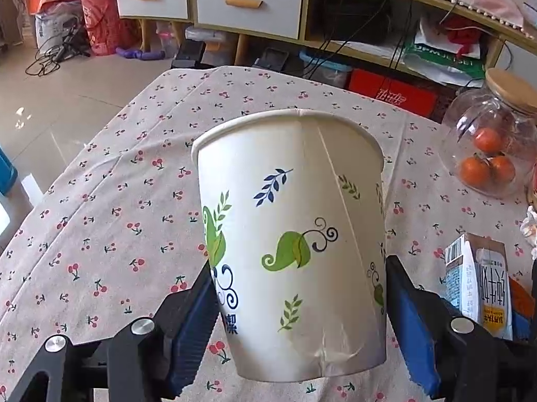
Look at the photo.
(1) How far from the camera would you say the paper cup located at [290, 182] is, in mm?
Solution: Approx. 93mm.
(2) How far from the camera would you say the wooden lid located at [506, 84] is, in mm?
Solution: Approx. 297mm.
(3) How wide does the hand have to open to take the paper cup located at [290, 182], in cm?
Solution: Approx. 5.8cm.
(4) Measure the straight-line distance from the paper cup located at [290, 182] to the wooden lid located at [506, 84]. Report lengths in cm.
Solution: Approx. 33.1cm.
